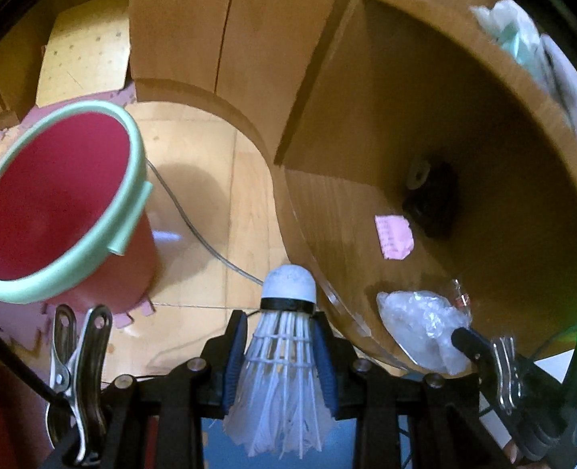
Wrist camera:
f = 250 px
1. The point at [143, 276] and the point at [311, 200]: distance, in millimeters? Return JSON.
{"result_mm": 286}
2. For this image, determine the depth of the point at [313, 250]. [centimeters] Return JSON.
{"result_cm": 35.6}
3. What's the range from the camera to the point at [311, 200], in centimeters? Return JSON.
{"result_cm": 40.0}
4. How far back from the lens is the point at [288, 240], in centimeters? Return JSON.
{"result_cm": 44.6}
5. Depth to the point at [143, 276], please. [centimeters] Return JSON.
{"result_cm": 30.5}
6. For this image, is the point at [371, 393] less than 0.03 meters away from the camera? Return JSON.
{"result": false}
